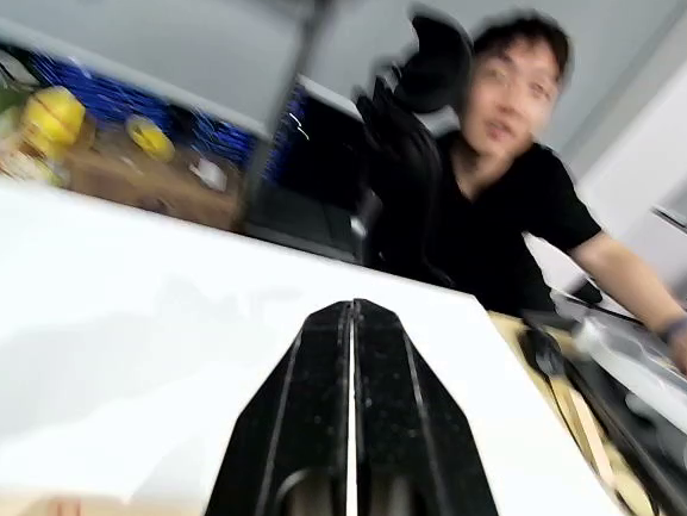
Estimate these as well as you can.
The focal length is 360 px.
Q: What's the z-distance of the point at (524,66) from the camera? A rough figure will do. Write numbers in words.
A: twenty-five inches
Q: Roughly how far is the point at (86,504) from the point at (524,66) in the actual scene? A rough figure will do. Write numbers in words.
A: thirty inches
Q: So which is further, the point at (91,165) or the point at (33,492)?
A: the point at (91,165)
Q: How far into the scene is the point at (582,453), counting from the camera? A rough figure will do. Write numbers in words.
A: sixteen inches
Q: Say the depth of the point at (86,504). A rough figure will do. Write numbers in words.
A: seven inches
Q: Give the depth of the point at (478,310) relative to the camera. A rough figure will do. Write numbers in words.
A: twenty-two inches
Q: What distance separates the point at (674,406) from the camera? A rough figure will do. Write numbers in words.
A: sixteen inches
